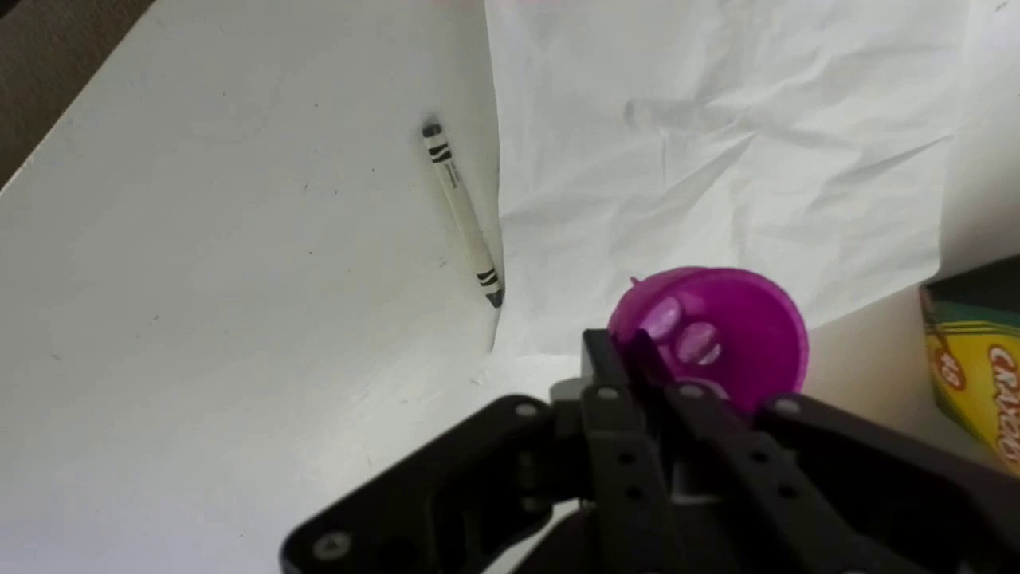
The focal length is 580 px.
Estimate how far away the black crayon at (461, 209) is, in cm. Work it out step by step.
Physical size ≈ 9.2 cm
Edges: (428, 118), (497, 308)
Size in pixels = sqrt((497 - 428)^2 + (308 - 118)^2) = 202 px
Depth = focal length * physical size / size in pixels = 580 * 9.2 / 202 = 26.4 cm
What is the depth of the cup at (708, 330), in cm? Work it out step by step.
Physical size ≈ 5.8 cm
Edges: (623, 296), (806, 369)
Size in pixels = sqrt((806 - 623)^2 + (369 - 296)^2) = 197 px
Depth = focal length * physical size / size in pixels = 580 * 5.8 / 197 = 17.1 cm
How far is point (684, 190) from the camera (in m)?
0.258
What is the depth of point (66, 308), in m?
0.286
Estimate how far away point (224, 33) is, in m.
0.238
